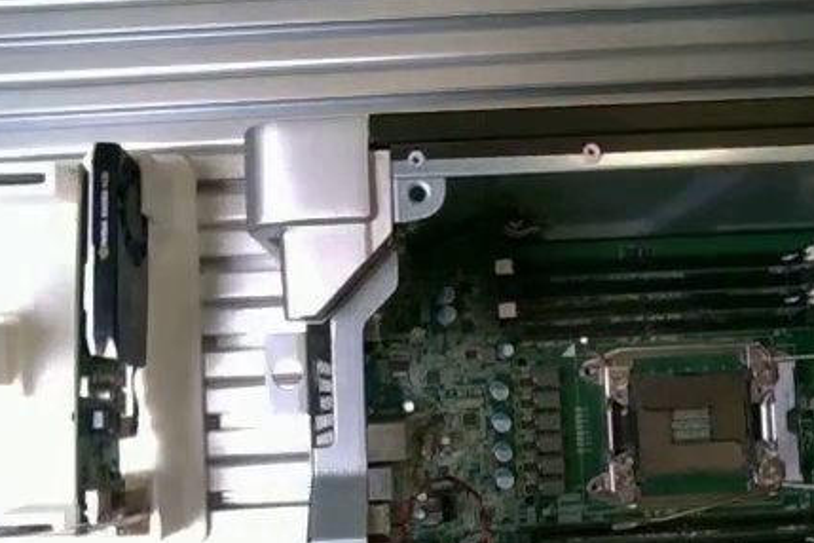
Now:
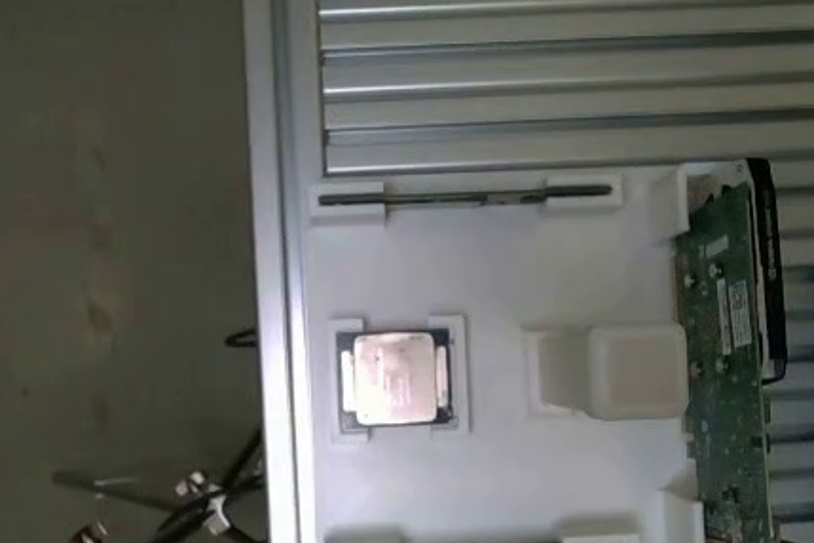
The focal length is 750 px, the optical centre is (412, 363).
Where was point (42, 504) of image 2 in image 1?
out of view
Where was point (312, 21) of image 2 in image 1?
out of view
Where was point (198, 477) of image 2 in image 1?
out of view
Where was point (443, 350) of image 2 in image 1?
out of view
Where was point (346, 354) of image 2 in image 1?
out of view
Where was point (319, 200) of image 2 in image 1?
out of view
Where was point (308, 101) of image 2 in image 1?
out of view
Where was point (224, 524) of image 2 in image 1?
out of view
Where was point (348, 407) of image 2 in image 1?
out of view
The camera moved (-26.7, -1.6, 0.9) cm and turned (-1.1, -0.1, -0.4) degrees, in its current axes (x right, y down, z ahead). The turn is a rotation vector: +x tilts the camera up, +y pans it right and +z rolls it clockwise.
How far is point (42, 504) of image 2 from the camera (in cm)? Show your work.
Match in image 1: out of view, so can't triangulate
Depth by eye ≈ 123.2 cm
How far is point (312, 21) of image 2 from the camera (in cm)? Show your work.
Match in image 1: out of view, so can't triangulate
Depth by eye ≈ 37.3 cm
